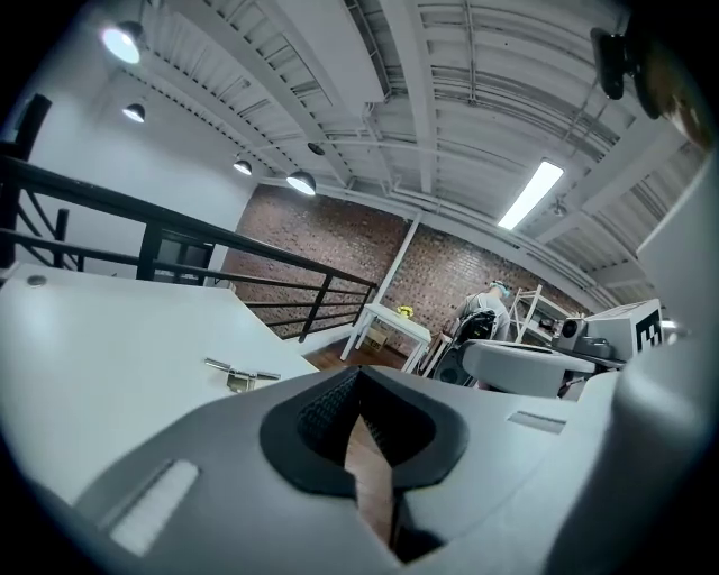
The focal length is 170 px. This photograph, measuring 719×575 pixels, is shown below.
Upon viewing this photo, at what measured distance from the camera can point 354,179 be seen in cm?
348.8

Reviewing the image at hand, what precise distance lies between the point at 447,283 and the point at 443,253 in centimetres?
52.6

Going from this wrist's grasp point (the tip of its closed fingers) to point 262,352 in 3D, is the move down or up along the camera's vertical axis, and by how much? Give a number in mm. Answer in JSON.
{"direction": "down", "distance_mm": 135}

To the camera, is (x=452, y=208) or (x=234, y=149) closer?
(x=452, y=208)

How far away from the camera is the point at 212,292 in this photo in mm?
546

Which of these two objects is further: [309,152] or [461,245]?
[309,152]

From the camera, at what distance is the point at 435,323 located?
8.721 feet

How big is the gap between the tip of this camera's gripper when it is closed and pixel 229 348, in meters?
0.43

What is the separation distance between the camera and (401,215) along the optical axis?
3035 millimetres

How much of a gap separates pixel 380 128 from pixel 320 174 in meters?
2.72

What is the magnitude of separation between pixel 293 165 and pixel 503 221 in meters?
4.98

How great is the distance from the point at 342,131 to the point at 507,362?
3.22 meters

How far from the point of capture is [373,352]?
2555 millimetres

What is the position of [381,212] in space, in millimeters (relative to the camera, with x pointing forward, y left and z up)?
(3207, -439, 1427)

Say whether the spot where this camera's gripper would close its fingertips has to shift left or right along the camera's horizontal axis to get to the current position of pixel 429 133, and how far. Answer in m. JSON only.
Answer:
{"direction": "right", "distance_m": 0.735}

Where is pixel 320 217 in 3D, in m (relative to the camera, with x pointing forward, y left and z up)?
(3.744, 0.891, 1.566)

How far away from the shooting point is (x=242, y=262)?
4.76 meters

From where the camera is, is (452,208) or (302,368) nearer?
(302,368)

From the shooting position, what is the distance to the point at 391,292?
9.781 ft

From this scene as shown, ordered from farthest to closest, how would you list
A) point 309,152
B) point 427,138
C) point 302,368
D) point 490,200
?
point 309,152, point 490,200, point 427,138, point 302,368

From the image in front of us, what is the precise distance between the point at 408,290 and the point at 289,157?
4405mm

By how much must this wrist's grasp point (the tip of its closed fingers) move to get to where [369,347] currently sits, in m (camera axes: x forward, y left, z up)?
(2.541, -0.151, -0.965)

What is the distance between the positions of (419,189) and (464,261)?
60.34 inches

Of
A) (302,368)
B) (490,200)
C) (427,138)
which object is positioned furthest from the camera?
(490,200)

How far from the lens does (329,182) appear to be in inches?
151.24

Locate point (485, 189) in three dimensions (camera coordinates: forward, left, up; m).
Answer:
(1.938, -1.829, 1.383)

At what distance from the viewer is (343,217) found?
3523 mm
